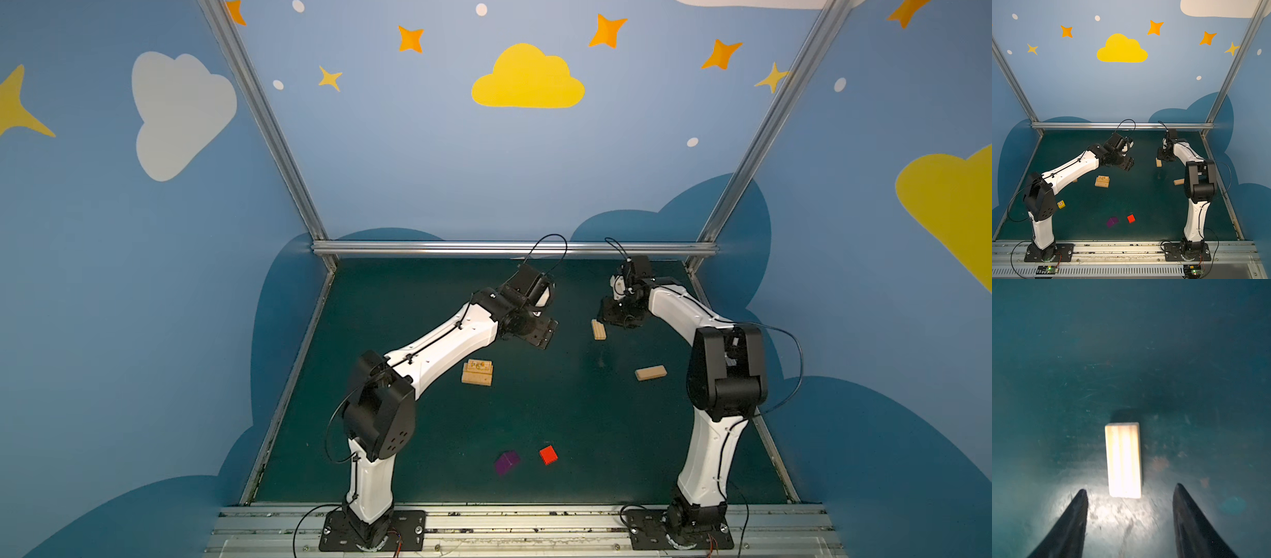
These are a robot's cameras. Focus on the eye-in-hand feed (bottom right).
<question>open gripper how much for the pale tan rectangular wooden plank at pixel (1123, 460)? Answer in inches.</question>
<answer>1.2 in</answer>
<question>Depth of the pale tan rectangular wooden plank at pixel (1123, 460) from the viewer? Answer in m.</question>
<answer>0.134 m</answer>
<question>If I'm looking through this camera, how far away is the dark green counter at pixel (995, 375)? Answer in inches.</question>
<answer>6.8 in</answer>
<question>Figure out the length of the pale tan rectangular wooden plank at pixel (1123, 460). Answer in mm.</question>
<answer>62 mm</answer>
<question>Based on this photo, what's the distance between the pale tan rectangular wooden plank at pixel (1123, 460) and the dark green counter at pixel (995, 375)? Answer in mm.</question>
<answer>165 mm</answer>
